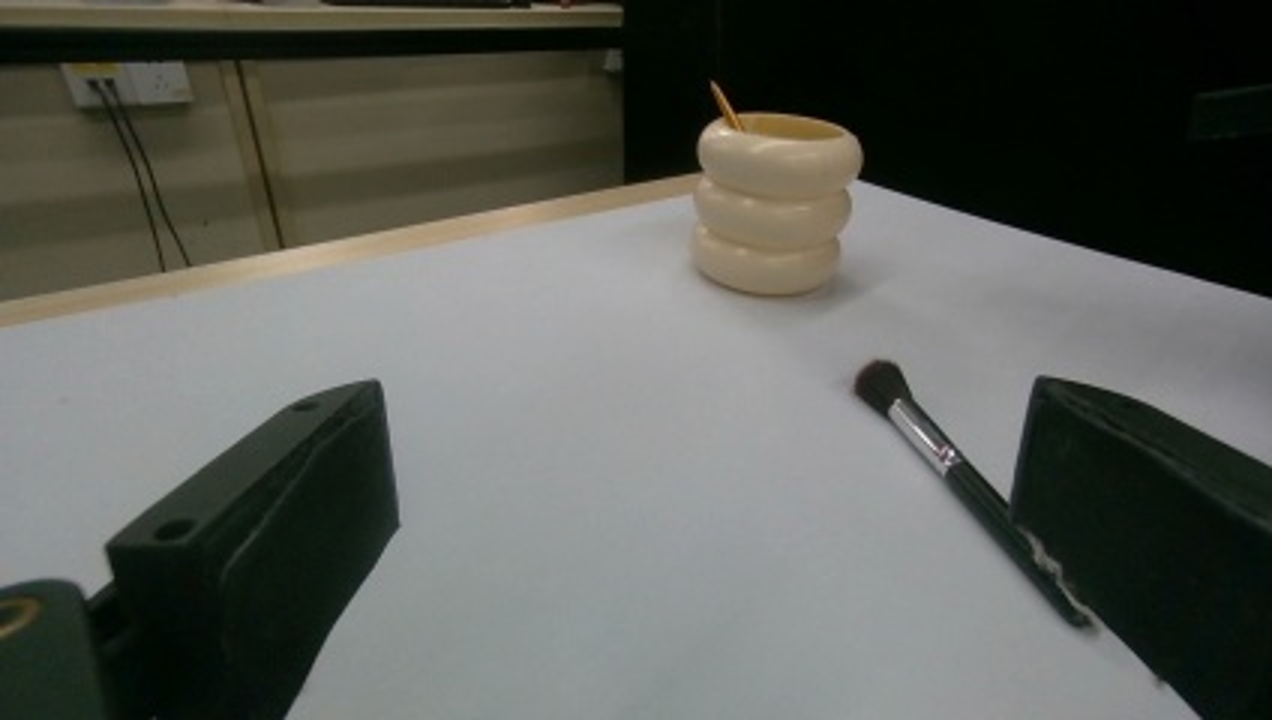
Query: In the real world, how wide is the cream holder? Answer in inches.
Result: 3.8 inches
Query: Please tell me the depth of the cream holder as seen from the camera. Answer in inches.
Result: 14.9 inches
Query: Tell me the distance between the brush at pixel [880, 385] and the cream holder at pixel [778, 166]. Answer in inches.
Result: 5.7 inches
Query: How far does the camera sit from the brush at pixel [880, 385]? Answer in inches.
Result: 12.5 inches
